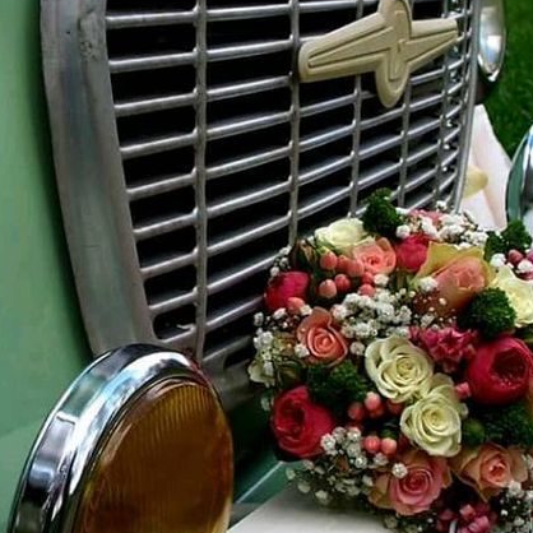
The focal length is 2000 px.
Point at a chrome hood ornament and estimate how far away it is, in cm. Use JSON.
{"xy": [379, 46], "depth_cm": 117.9}
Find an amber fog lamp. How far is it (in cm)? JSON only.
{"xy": [117, 519], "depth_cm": 84.9}
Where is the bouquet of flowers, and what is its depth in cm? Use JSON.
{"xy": [420, 369], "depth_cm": 103.5}
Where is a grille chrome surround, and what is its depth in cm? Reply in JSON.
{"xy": [226, 40], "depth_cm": 107.9}
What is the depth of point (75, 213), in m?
0.970
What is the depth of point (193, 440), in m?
0.882
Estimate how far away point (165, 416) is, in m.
0.864
